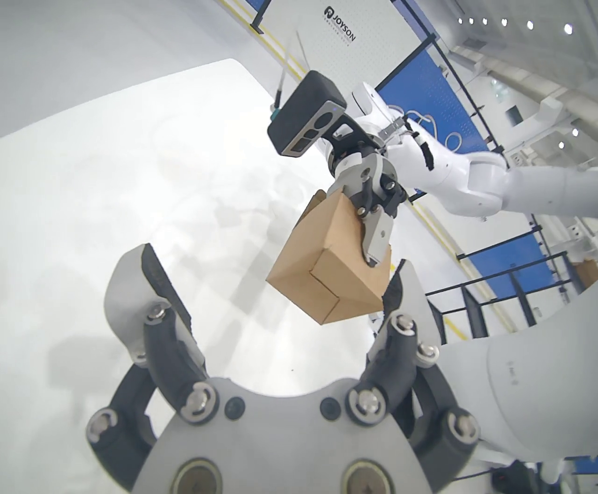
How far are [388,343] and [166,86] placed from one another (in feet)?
1.578

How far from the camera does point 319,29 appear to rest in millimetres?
2170

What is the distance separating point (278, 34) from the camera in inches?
91.09

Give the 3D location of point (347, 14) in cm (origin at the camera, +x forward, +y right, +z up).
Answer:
(201.3, 59.7, 229.5)

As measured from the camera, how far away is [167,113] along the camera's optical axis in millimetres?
340

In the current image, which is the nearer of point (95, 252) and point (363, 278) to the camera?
point (363, 278)

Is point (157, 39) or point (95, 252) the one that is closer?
point (95, 252)

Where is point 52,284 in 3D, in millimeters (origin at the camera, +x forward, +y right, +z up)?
(181, -203, -29)

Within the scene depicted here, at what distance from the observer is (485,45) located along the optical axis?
3.301 m

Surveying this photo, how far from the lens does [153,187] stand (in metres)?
0.281

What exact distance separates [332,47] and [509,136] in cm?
340.6

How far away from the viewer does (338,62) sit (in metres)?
2.334

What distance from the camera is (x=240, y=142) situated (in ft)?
1.409

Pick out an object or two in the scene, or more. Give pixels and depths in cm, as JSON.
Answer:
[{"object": "carton", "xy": [322, 253], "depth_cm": 16.2}]

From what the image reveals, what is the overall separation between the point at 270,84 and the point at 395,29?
1.334 meters

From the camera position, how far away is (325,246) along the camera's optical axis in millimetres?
159

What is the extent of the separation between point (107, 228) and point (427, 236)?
3566 millimetres

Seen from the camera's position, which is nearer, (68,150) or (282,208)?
(68,150)
